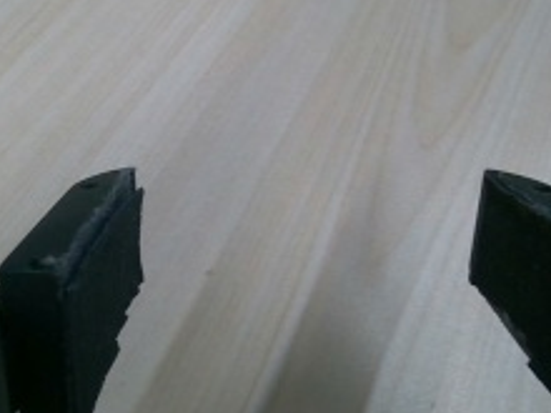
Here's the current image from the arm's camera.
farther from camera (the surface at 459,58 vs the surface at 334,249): The surface at 459,58.
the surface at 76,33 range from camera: 6.4 in.
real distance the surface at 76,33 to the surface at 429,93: 4.4 in.
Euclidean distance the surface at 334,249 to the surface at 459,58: 3.3 in.
